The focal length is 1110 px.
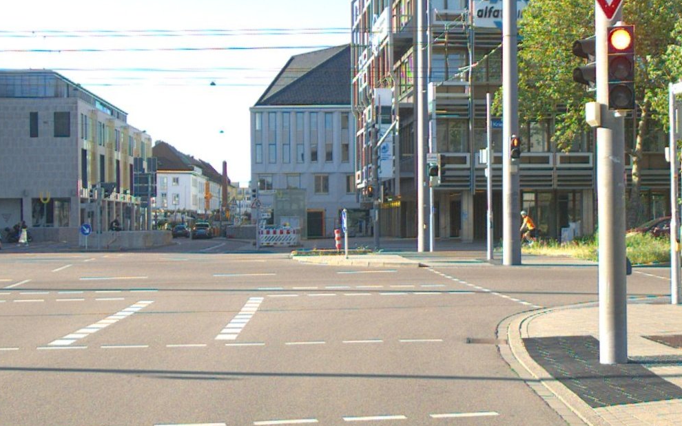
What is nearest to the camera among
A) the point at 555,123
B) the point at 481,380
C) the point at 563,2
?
the point at 481,380

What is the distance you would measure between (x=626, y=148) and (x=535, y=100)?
7365mm

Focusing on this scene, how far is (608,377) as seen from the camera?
33.9 ft

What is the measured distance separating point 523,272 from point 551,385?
54.5 feet

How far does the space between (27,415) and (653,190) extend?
66617 mm

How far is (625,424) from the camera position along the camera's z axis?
7995mm

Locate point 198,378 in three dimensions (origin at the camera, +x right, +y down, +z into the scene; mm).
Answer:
(-1330, 1470, 10392)

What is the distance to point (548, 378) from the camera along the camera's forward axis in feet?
34.0

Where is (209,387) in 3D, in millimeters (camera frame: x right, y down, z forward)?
(-1144, 1456, 9762)

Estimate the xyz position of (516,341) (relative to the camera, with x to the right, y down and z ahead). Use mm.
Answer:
(2107, 1469, 13289)

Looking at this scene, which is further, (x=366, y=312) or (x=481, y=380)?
(x=366, y=312)

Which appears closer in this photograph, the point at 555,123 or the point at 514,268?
the point at 514,268

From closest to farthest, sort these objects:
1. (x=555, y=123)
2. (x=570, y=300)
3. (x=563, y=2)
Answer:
(x=570, y=300), (x=563, y=2), (x=555, y=123)

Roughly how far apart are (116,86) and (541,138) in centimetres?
3621

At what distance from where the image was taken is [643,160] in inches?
2666

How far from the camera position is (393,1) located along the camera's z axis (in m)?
67.2

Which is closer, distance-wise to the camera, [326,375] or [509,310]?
[326,375]

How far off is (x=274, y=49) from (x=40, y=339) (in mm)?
24788

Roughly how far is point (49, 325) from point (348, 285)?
8574 mm

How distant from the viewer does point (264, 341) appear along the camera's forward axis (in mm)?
13248

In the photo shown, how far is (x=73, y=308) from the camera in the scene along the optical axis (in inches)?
710

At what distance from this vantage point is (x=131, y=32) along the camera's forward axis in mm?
33667

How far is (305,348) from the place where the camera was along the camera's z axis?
41.3ft
